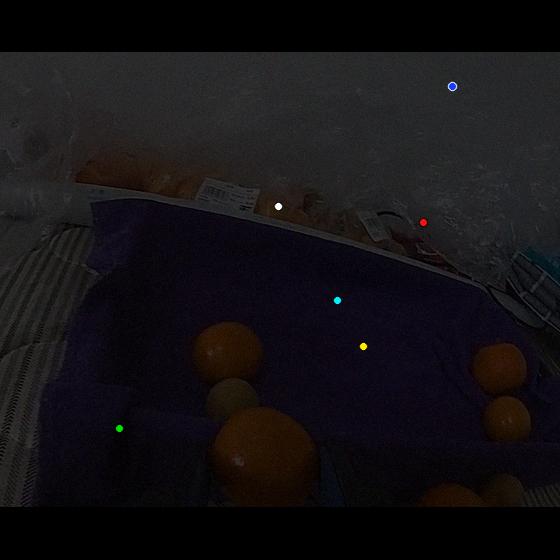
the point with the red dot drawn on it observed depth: 42.1cm
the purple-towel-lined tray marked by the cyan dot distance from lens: 31.6cm
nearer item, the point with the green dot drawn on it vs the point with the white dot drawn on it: the point with the green dot drawn on it
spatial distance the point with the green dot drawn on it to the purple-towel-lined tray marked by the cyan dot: 22.2cm
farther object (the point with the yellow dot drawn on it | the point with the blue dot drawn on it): the point with the blue dot drawn on it
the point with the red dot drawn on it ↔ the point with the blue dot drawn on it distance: 19.8cm
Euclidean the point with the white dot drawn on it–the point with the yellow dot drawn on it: 17.4cm
